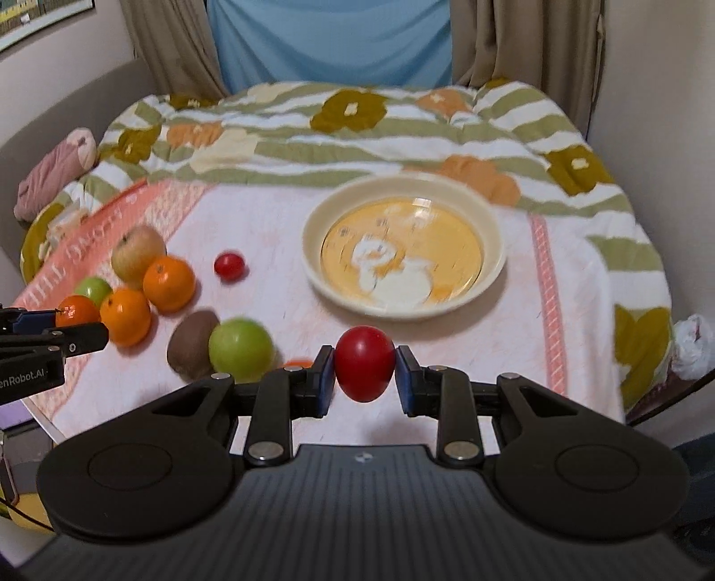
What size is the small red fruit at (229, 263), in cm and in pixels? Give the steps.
Actual span ≈ 3.2 cm
Endpoints: (229, 251), (229, 282)
Span in the image = 282 - 251 = 31 px
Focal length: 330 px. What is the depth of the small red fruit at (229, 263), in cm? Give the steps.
Depth = focal length · actual span / span in the image = 330 · 3.2 / 31 = 34.1 cm
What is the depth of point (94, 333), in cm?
15.4
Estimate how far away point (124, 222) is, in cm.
43.9
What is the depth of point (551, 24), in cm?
84.4
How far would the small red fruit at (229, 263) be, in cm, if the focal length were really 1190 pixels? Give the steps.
Depth = focal length · actual span / span in the image = 1190 · 3.2 / 31 = 122.8 cm
